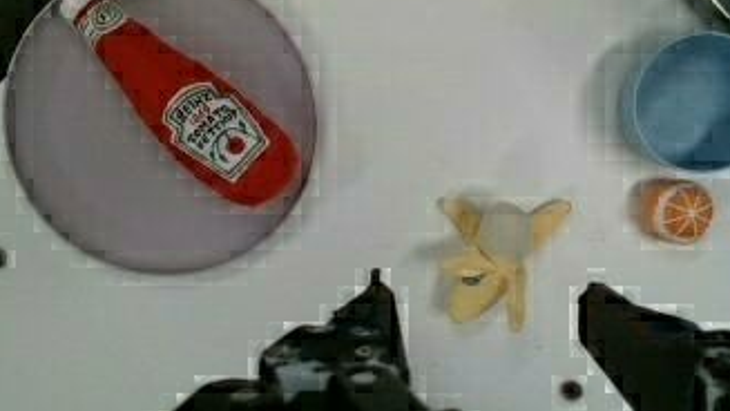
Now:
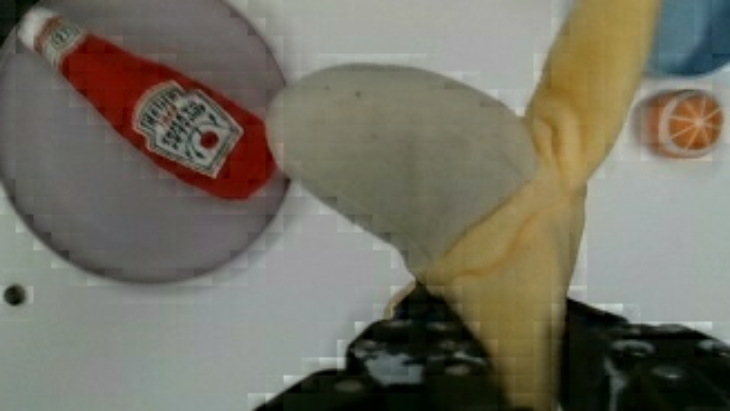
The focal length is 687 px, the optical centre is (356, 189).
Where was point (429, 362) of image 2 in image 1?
on the gripper
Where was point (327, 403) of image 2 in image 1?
on the gripper
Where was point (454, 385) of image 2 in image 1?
on the gripper
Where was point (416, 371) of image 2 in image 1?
on the gripper
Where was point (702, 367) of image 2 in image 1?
on the gripper
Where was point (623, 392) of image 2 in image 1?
on the gripper
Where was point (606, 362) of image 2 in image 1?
on the gripper
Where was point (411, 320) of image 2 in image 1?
on the gripper
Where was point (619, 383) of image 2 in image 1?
on the gripper
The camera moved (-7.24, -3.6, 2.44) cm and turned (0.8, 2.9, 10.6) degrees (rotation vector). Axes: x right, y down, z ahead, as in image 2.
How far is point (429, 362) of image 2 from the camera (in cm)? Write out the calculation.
Match in image 1: it moves with the camera, so can't triangulate
Depth by eye ≈ 11.8 cm
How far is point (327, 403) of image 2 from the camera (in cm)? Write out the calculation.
Match in image 1: it moves with the camera, so can't triangulate
Depth by eye ≈ 10.3 cm
